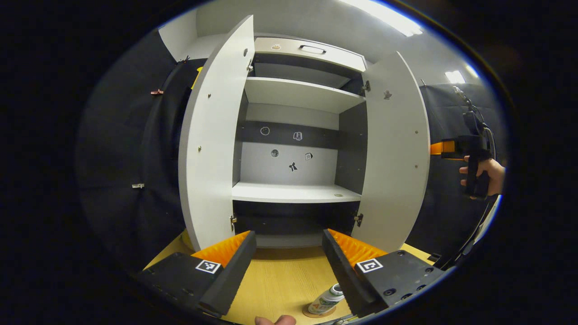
> How far into the scene is the cabinet at pixel (294, 135), counting from the camera, in mm?
roughly 733mm
> For pixel (312, 207) and pixel (396, 89), which is farther from the camera?
pixel (312, 207)
> What distance separates the cabinet at pixel (294, 135) from pixel (226, 106), in mm?
roughly 475mm
> What is the distance between pixel (204, 192) and pixel (312, 207), measured point to point, in mm?
roughly 622mm
> Compare the depth of pixel (395, 214) and pixel (238, 118); which is closer to the camera?
pixel (395, 214)
> What's the range from the camera to pixel (226, 106), in mm?
roughly 291mm
